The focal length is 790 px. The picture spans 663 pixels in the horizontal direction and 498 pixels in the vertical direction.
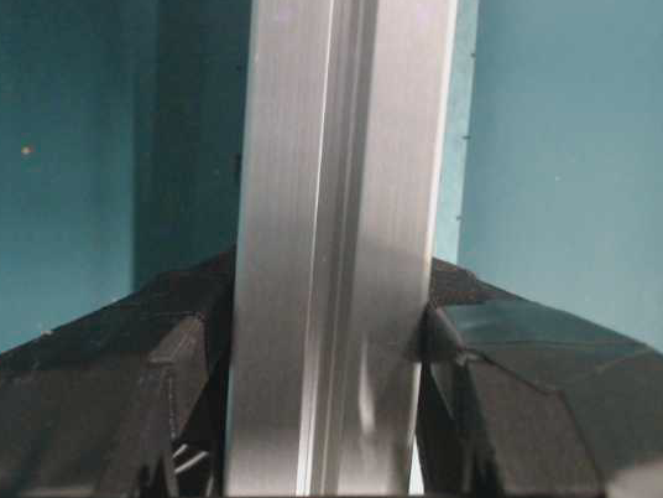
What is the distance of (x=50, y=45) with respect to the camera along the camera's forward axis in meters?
0.18

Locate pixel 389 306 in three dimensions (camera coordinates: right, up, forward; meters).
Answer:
(0.008, -0.008, 0.115)

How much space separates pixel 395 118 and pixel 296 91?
0.01 m

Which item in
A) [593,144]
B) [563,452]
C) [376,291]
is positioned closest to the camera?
[563,452]

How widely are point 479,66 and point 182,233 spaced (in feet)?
0.26

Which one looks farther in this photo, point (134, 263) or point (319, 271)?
point (134, 263)

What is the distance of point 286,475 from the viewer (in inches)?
4.73

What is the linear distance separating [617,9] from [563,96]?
0.02 metres

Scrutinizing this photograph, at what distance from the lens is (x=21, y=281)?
0.619 feet

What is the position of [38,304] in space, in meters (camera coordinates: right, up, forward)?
(-0.071, -0.013, 0.190)

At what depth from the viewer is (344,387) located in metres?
0.12

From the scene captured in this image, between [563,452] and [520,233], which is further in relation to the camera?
[520,233]

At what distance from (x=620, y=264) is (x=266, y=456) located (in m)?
0.11

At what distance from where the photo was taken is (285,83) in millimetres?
112

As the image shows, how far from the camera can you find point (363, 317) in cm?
11.5

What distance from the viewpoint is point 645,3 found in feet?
0.58

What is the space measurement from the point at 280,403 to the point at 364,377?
0.01 m

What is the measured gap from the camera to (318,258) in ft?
0.38

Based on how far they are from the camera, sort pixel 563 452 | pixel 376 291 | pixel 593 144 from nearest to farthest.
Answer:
pixel 563 452
pixel 376 291
pixel 593 144

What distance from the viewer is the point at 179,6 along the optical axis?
178mm

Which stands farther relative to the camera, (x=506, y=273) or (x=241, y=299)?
(x=506, y=273)

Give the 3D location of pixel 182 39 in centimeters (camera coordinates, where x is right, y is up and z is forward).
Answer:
(-3.4, 4.8, 17.9)

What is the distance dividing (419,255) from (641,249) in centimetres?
9.9
